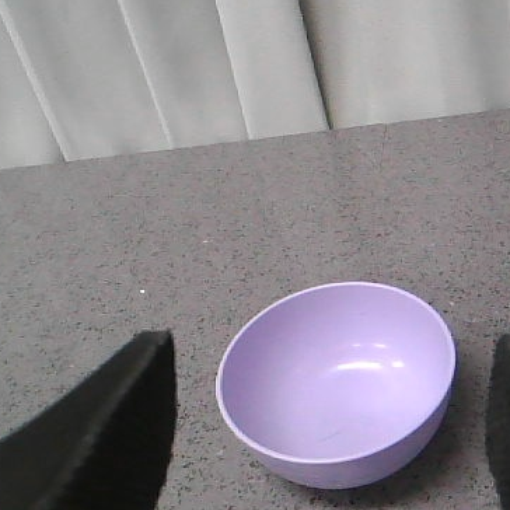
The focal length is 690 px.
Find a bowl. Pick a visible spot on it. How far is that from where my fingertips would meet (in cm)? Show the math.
Where the fingertips would meet: pixel (336, 387), depth ≈ 12.0 cm
Bowl: pixel (332, 380), depth ≈ 43.0 cm
Ahead = object depth - fingertip depth = 43.0 - 12.0 = 31.0 cm
Right of the fingertips ≈ -0.2 cm
Down from the fingertips ≈ 7.2 cm
Total distance = sqrt(ahead^2 + right^2 + down^2) = sqrt(31.0^2 + (-0.2)^2 + 7.2^2) = 31.8 cm
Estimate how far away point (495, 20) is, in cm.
70.3
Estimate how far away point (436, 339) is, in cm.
39.4
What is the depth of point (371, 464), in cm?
33.8
